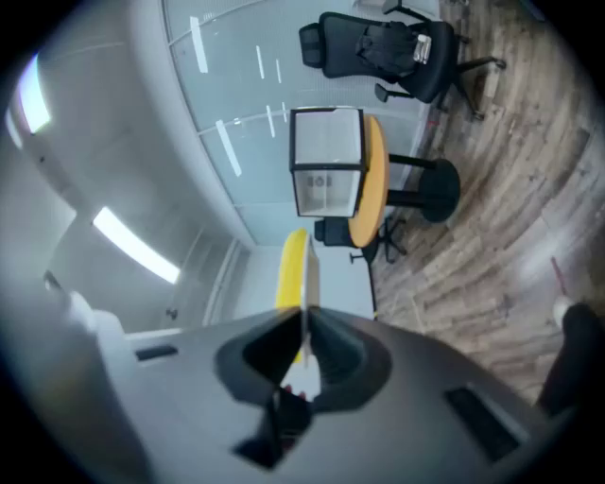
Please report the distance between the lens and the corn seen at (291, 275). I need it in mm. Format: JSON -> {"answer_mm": 147}
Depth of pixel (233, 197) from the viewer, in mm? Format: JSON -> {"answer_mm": 1896}
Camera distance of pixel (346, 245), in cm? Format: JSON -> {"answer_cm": 201.6}
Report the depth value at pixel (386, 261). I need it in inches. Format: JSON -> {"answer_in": 78.1}
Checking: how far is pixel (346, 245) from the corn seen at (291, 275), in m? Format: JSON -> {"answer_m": 1.970}
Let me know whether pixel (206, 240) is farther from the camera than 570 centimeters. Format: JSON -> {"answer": false}
